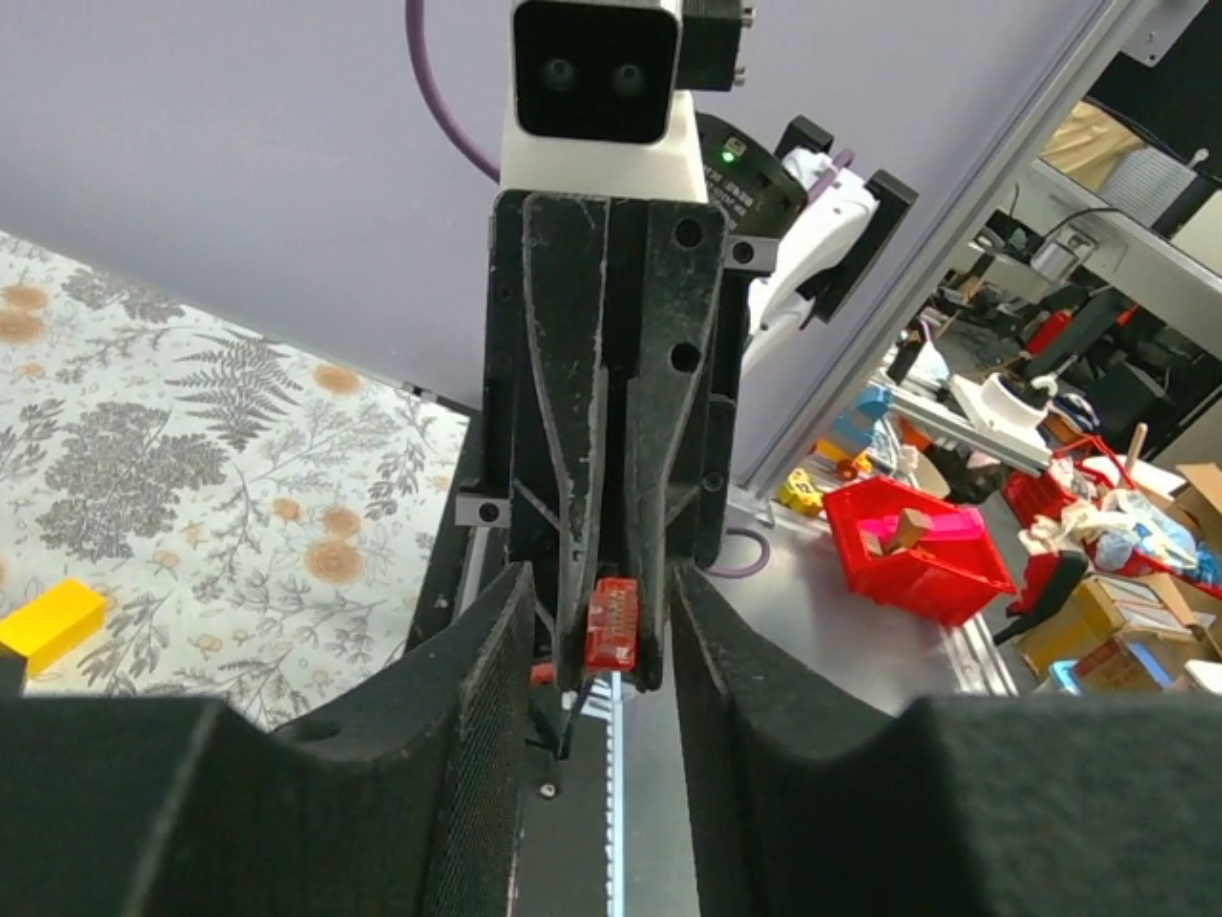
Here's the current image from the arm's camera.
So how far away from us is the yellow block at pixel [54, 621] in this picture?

Somewhere near 17.0 inches.

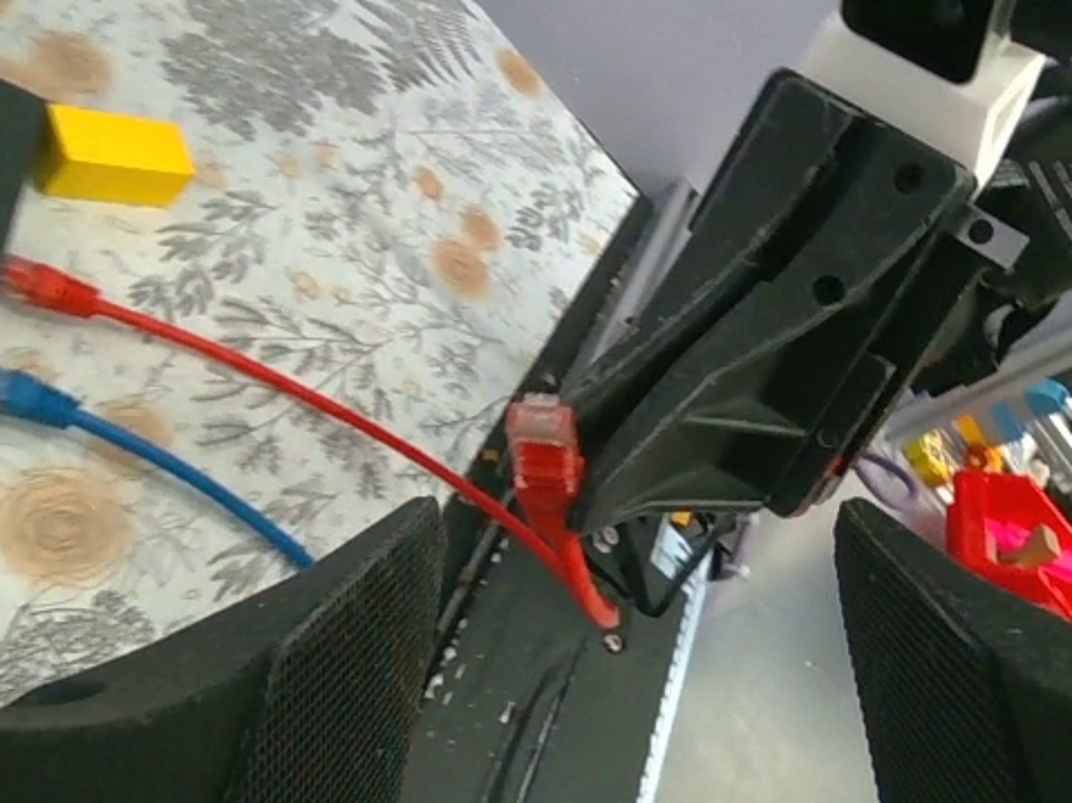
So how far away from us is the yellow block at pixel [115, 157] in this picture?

Somewhere near 14.3 inches.

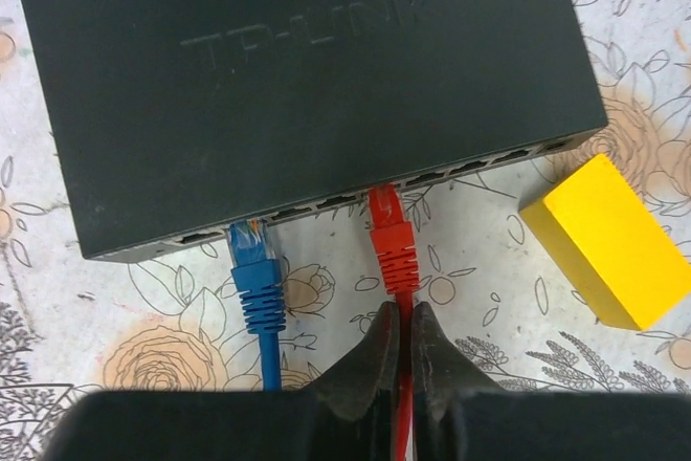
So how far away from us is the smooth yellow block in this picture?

Somewhere near 5.3 inches.

